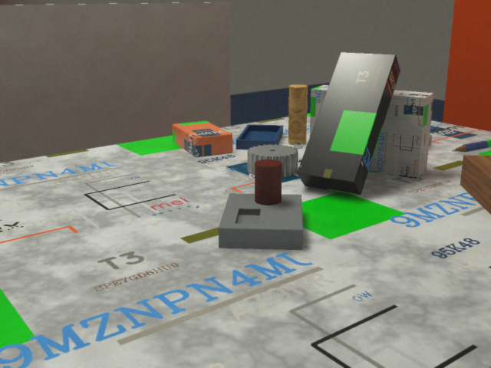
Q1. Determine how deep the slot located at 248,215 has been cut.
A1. 0.005 m

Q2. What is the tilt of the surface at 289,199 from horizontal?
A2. 0°

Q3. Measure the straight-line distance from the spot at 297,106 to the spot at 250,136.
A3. 0.076 m

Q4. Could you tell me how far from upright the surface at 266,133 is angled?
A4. 88°

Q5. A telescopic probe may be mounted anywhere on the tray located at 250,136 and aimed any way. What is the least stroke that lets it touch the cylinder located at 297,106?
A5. 0.011 m

